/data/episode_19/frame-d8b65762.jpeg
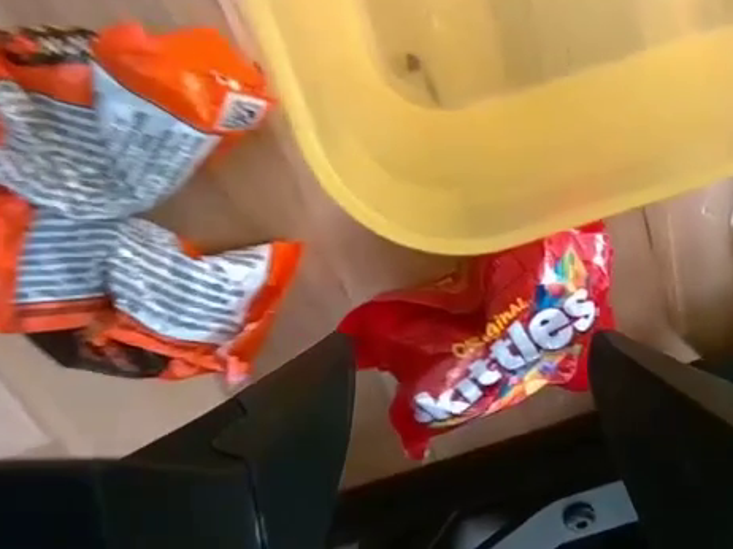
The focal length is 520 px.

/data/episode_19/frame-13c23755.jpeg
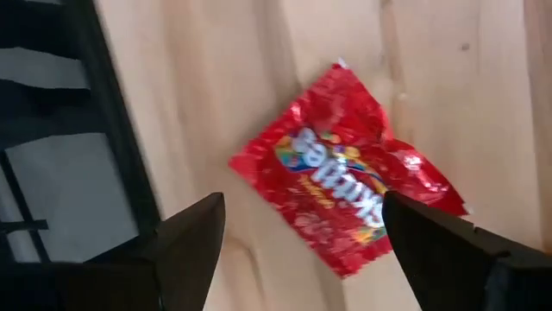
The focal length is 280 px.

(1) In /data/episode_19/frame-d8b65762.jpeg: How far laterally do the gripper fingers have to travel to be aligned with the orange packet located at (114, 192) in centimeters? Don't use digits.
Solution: eight centimetres to the left
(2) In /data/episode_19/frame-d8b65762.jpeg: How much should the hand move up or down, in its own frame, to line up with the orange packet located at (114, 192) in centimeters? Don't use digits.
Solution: three centimetres up
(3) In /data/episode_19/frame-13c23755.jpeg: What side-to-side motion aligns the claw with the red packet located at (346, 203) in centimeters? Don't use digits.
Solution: two centimetres to the right
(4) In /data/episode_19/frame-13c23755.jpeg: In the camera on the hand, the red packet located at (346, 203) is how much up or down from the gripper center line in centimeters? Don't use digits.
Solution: one centimetre down
